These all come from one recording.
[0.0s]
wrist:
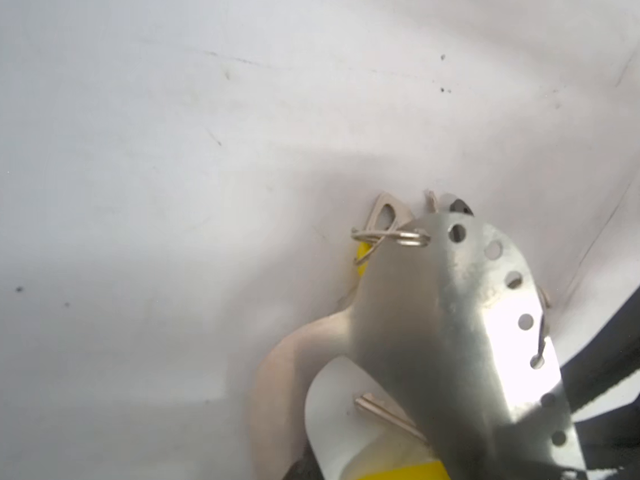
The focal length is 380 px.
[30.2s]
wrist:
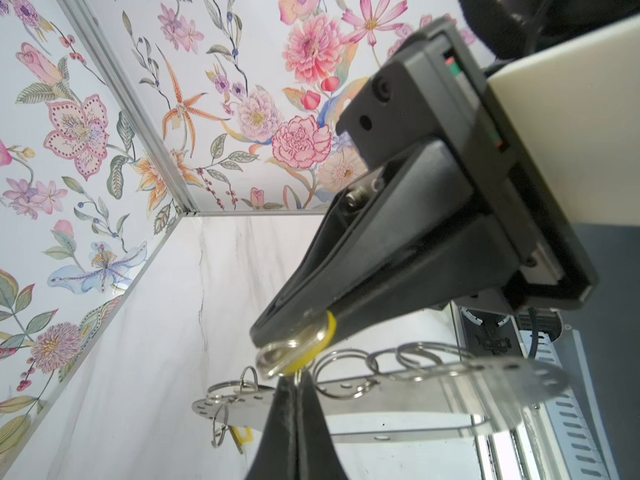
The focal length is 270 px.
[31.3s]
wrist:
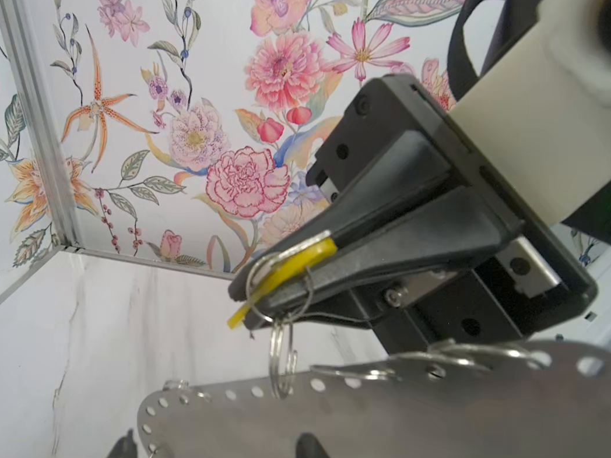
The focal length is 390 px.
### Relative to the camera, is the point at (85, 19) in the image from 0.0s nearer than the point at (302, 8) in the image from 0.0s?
yep

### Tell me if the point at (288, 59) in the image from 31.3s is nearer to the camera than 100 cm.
yep

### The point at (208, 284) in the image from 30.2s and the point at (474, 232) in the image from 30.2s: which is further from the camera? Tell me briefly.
The more distant is the point at (208, 284) in the image from 30.2s.

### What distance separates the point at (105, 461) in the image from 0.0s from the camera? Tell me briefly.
About 9.4 cm from the camera.

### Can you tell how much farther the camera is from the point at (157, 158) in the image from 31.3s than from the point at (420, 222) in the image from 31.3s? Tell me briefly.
It's 58.6 cm farther away.

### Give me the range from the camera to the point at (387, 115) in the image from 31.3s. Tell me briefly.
Somewhere near 15.6 cm.

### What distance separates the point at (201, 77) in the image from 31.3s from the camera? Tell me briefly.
Estimated at 63.7 cm.

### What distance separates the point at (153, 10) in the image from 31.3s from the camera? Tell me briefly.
It's roughly 59.5 cm from the lens.

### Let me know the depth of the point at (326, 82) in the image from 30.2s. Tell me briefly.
It's 56.8 cm away.

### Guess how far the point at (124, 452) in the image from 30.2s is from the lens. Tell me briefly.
It's about 40.6 cm away.

